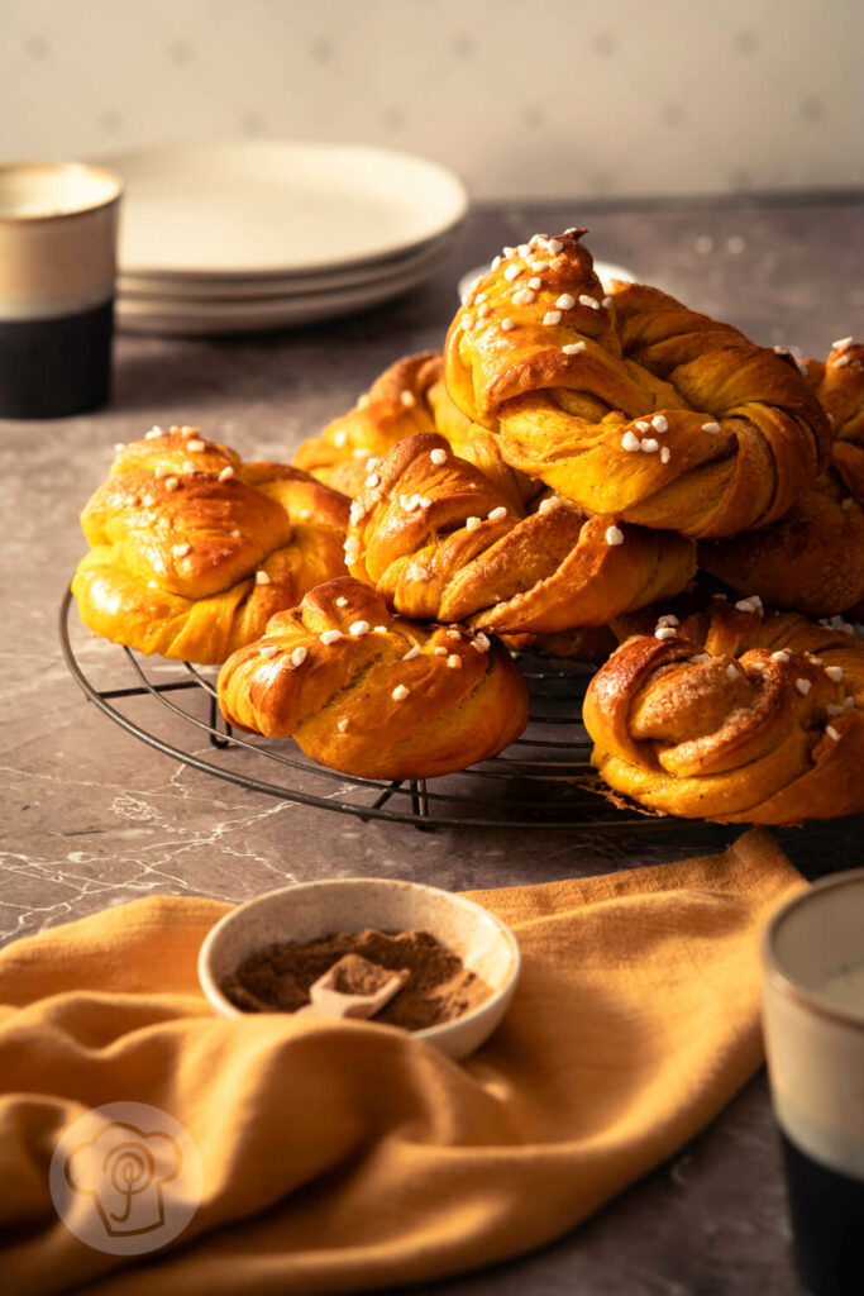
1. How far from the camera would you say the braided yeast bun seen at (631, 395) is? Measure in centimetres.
~73.6 cm
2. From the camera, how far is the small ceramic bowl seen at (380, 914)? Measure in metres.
~0.641 m
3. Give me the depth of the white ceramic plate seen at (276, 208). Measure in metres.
~1.336 m
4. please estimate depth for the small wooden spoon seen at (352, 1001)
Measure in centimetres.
~60.4 cm
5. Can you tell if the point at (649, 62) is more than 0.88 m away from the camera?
Yes
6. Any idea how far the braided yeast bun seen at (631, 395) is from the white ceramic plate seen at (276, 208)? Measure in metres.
~0.641 m
